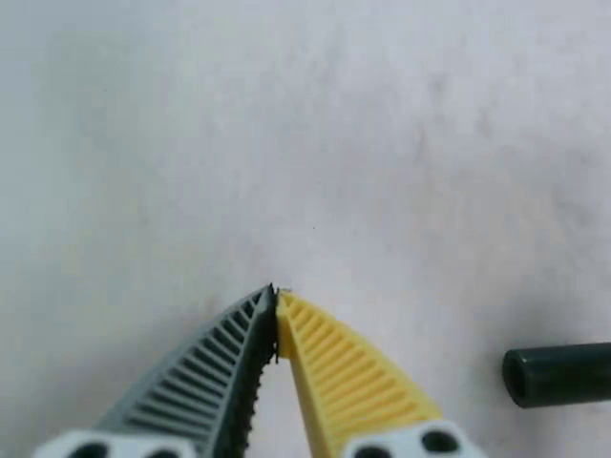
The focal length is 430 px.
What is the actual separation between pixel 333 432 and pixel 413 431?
1.5 cm

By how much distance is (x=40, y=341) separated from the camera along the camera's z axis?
16.6 centimetres

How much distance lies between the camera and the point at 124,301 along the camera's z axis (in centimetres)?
16.8

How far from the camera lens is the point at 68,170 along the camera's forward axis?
18.2 centimetres

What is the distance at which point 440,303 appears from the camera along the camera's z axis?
0.525 ft

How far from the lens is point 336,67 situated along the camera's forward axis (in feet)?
0.61

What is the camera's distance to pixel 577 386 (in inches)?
5.51

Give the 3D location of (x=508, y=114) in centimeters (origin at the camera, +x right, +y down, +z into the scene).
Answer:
(8.2, -4.7, 17.5)

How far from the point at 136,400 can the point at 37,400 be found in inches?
4.10

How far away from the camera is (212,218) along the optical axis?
6.82 inches

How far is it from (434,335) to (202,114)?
12.9 centimetres

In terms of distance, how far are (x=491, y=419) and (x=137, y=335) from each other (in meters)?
0.13

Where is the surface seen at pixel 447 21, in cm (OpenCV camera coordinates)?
(6.1, -9.0, 18.6)

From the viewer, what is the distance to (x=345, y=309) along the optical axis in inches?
6.37

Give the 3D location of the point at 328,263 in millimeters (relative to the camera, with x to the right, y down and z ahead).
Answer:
(9, 13, 166)

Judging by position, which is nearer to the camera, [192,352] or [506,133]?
[192,352]

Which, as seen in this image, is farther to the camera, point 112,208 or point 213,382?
point 112,208

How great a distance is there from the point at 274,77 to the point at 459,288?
0.12 m

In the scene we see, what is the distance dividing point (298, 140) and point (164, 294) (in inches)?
3.21

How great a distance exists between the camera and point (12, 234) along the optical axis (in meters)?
0.18

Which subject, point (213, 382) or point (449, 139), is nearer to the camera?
point (213, 382)
